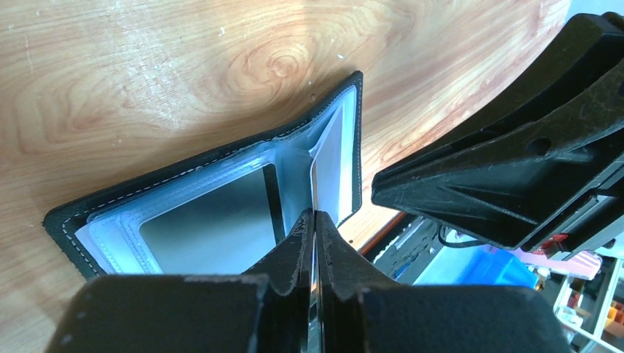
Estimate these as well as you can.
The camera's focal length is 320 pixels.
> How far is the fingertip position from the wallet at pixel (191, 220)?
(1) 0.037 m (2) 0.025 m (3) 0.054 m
3
